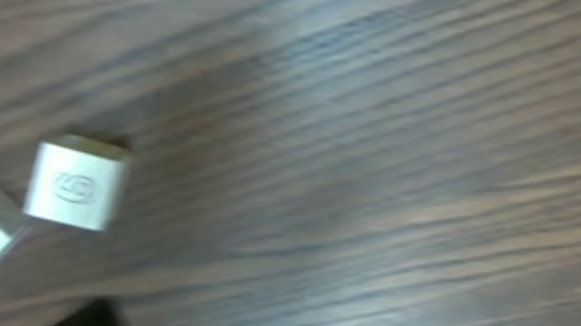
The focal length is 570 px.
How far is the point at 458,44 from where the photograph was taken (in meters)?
0.265

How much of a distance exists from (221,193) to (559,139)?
17.2 cm

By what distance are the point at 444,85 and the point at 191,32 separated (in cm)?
12.2

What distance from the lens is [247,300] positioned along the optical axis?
0.926ft

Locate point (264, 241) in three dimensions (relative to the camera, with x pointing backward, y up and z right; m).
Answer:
(-0.278, -0.038, -0.012)

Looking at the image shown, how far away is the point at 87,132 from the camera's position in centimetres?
26.4

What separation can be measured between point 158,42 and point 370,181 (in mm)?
117

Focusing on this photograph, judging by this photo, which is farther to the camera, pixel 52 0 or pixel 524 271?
pixel 524 271

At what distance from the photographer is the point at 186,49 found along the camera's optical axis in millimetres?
259

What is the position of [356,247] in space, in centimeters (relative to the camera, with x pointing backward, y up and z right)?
(-28.0, -4.1, 3.3)

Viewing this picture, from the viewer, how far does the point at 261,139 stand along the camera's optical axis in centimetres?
26.8

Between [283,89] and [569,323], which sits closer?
[283,89]

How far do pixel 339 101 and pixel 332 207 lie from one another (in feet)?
0.169

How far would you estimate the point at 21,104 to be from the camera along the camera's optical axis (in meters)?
0.260

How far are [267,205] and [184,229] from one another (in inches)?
1.58

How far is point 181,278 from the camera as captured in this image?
278mm

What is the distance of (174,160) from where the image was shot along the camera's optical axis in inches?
10.55

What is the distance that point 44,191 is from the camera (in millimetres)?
237

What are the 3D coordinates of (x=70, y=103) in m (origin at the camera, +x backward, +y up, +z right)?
(-0.261, 0.027, -0.097)

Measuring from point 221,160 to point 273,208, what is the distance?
34 millimetres
